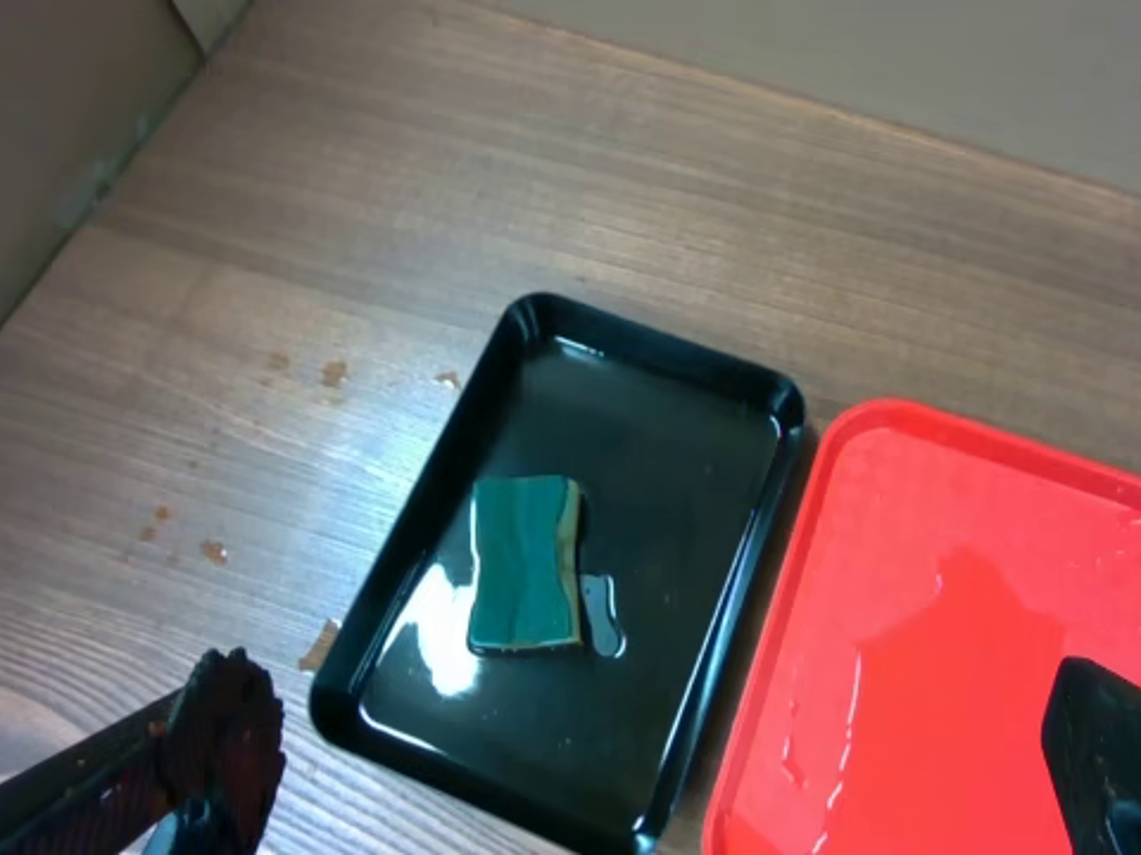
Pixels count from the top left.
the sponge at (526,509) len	9 centimetres.
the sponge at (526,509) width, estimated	5 centimetres.
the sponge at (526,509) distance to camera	42 centimetres.
